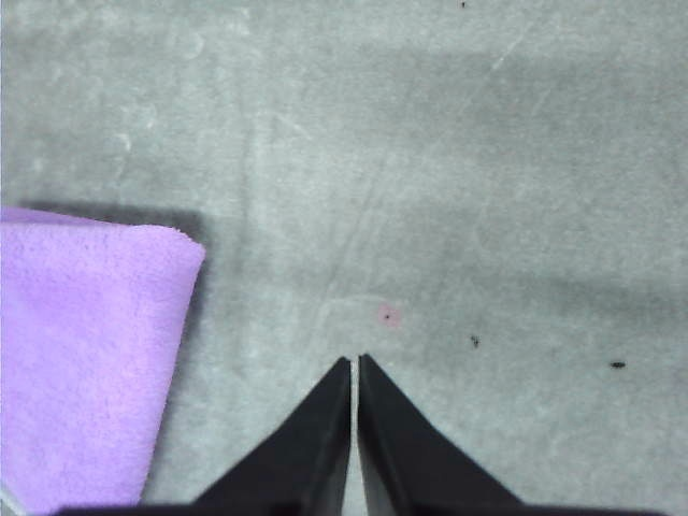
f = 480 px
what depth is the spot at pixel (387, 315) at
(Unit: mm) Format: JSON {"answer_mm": 206}
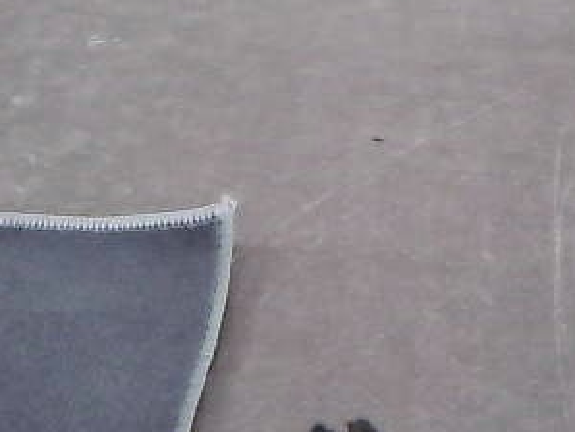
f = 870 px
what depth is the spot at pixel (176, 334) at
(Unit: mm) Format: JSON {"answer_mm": 312}
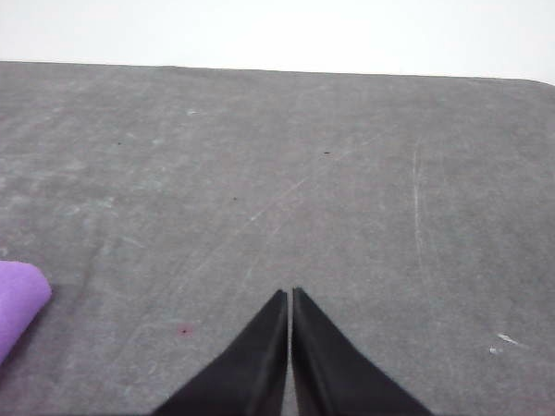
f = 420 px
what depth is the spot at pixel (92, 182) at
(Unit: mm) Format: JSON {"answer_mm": 392}
